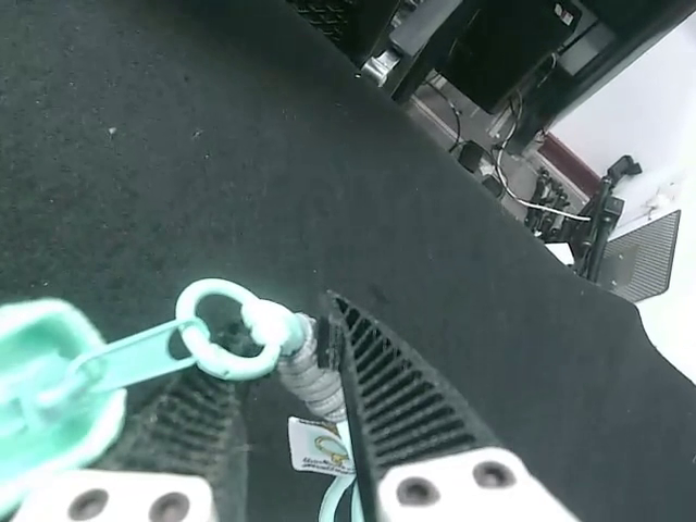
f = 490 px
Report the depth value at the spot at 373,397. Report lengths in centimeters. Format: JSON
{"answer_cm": 9.6}
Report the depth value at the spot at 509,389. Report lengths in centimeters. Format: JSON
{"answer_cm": 27.4}
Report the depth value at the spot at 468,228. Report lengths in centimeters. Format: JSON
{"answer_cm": 30.0}
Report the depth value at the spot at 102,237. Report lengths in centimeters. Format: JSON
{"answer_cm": 22.2}
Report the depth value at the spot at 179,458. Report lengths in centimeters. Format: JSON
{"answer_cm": 8.0}
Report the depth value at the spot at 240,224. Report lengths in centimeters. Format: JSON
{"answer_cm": 24.7}
